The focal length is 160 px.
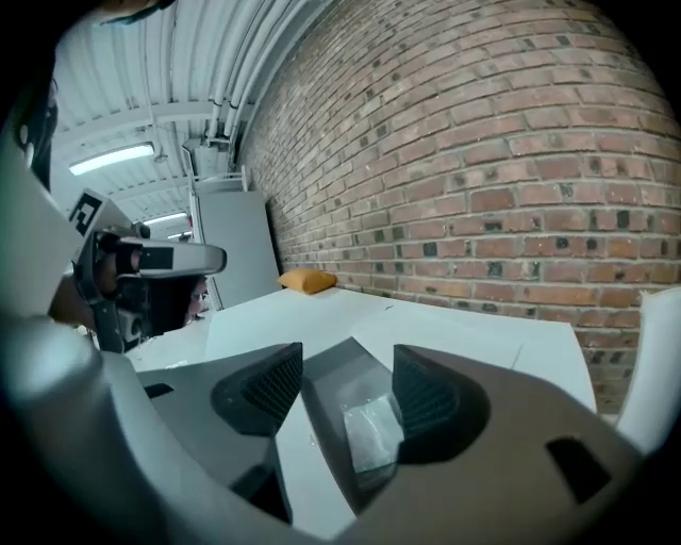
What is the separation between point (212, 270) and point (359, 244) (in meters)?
0.556

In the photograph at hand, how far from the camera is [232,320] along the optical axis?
0.580 m

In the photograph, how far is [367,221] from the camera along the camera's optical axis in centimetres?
58.0

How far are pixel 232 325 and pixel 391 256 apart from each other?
0.672 metres

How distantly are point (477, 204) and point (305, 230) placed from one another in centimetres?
82.3

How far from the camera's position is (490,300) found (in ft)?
1.115

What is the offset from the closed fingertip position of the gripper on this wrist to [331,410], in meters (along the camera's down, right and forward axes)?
(0.160, -0.016, 0.084)

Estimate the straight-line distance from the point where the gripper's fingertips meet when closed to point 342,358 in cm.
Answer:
20.7

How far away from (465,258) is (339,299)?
47.4cm

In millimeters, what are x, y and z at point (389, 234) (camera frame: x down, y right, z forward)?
(-110, 147, 526)

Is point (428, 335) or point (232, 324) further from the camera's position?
point (232, 324)

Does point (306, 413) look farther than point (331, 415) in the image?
No

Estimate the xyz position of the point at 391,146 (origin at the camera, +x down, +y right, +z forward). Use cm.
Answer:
(-38.2, 14.0, 42.6)

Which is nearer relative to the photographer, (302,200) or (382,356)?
(382,356)

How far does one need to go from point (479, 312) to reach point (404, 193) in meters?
0.412

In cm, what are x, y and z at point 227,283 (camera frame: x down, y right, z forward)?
(11.7, -84.4, 97.6)

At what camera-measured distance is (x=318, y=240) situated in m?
0.843

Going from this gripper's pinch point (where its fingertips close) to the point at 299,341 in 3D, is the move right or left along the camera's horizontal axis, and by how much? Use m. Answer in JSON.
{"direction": "left", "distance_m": 0.121}

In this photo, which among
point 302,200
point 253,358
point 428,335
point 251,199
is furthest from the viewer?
point 251,199

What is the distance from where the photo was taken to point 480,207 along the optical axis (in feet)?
1.019

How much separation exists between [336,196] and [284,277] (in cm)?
53.5

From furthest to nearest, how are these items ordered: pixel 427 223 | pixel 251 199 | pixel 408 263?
pixel 251 199
pixel 408 263
pixel 427 223

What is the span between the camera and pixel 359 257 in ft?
2.162

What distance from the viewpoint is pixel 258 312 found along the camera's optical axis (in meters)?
0.645

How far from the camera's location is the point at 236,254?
1023 mm

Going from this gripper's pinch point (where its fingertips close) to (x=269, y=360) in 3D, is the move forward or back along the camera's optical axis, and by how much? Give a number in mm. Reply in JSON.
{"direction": "back", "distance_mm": 39}

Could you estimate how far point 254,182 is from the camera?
1448mm
